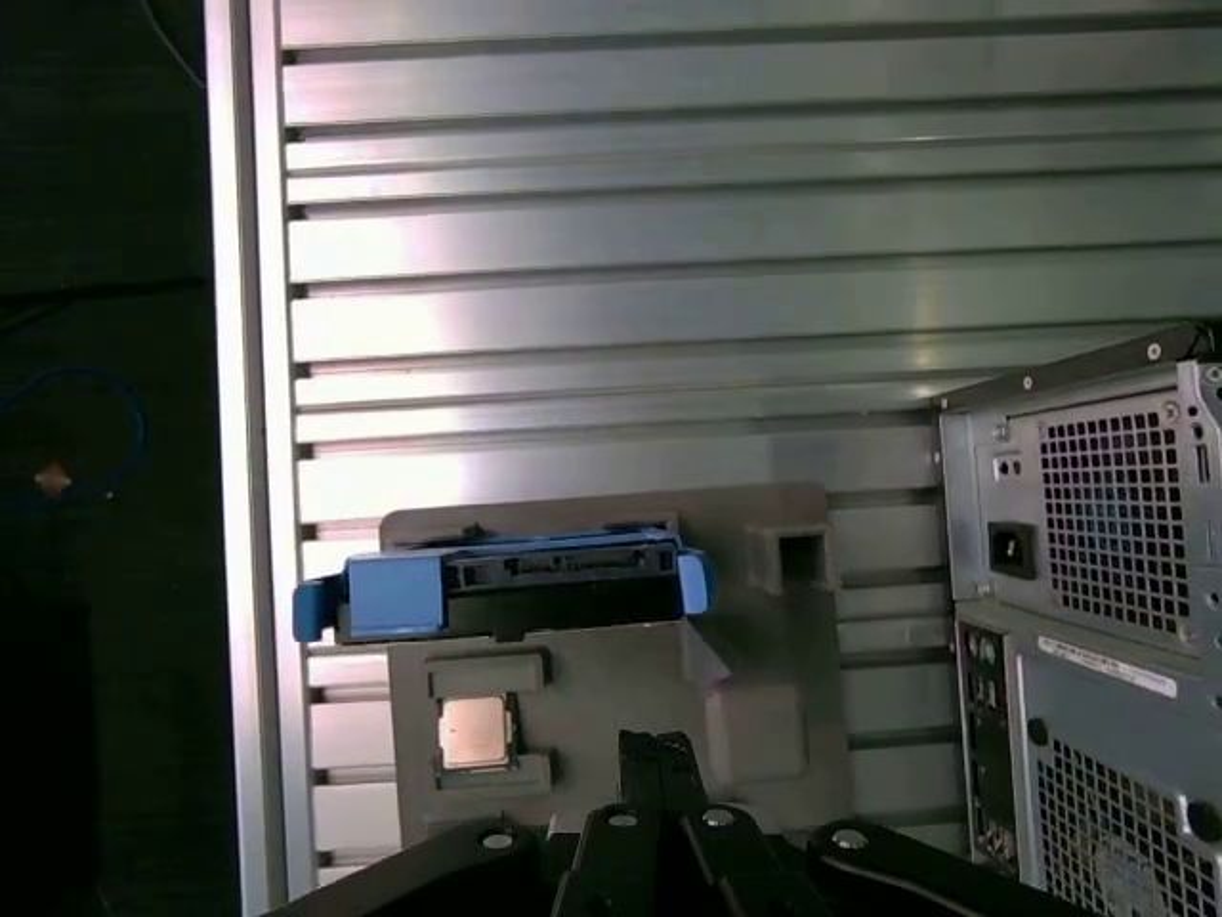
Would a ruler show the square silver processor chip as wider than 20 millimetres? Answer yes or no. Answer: Yes
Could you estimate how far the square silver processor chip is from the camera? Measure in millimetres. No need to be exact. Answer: 350
